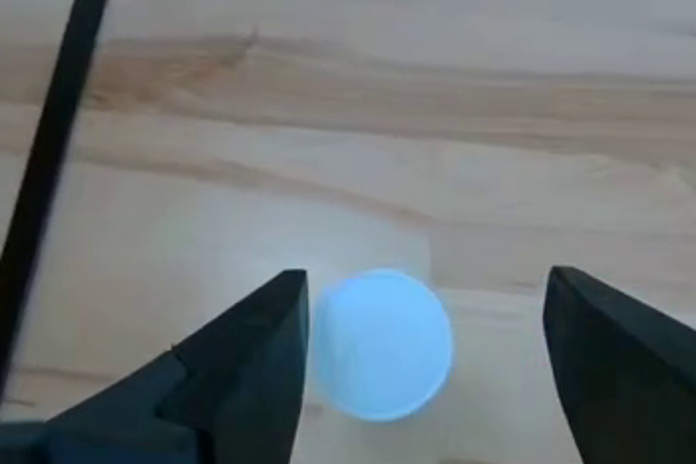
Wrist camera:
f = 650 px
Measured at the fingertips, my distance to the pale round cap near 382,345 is 1.3 centimeters.
